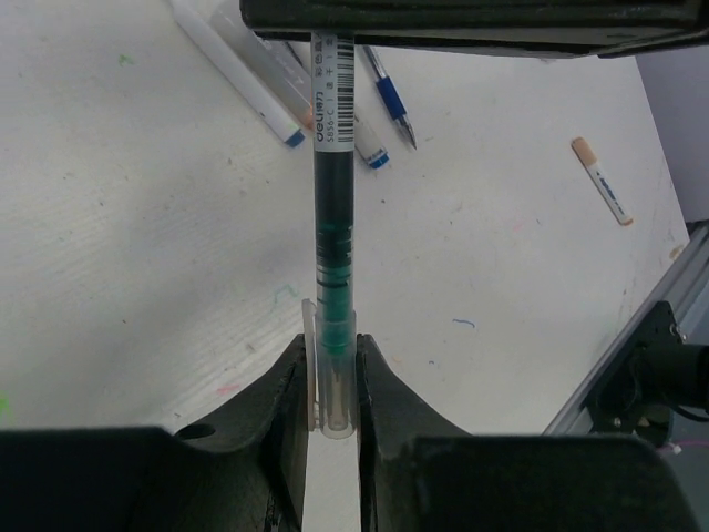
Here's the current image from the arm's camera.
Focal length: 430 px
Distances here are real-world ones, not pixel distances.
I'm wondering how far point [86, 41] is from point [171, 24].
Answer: ~1.7 inches
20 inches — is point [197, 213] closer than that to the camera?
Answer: Yes
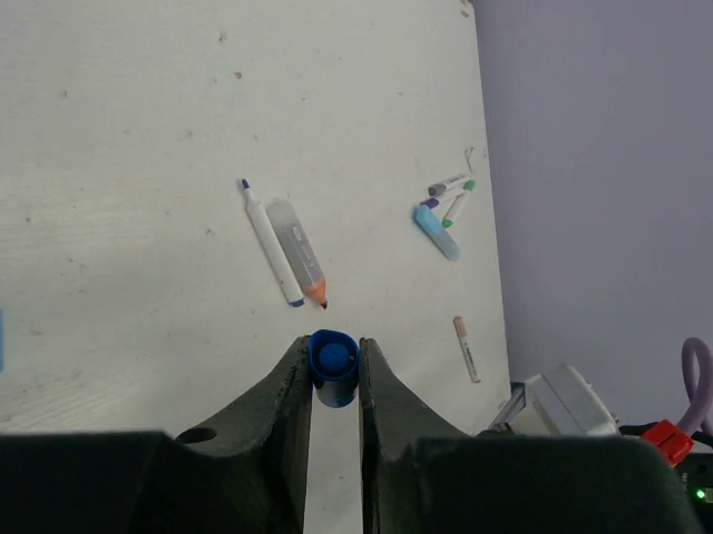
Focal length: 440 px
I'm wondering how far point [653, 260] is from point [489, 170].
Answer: ~12.1 inches
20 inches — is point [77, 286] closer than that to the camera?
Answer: Yes
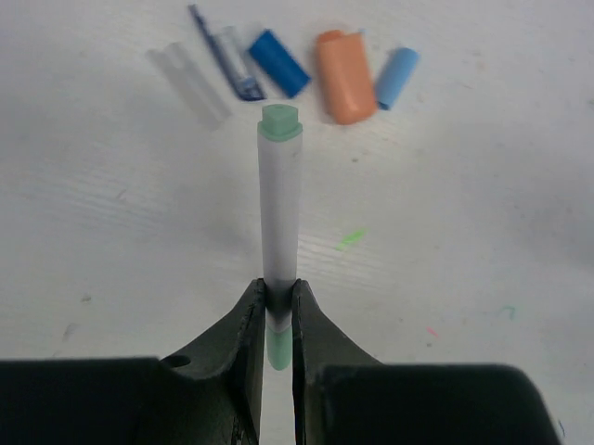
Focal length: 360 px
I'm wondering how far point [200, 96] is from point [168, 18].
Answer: ~1.4 inches
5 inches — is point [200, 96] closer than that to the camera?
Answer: No
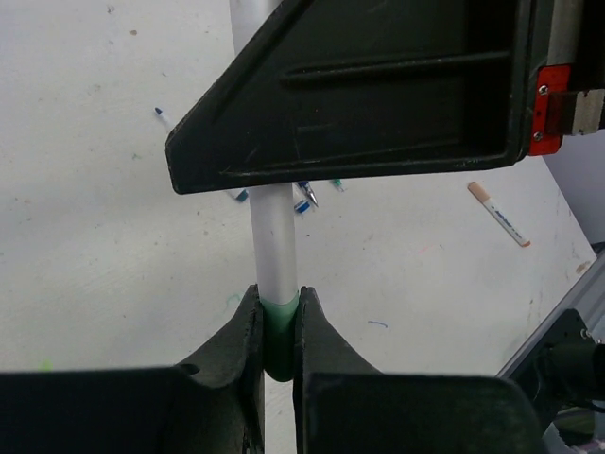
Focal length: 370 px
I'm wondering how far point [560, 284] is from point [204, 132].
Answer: ~23.7 inches
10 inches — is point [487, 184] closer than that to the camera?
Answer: No
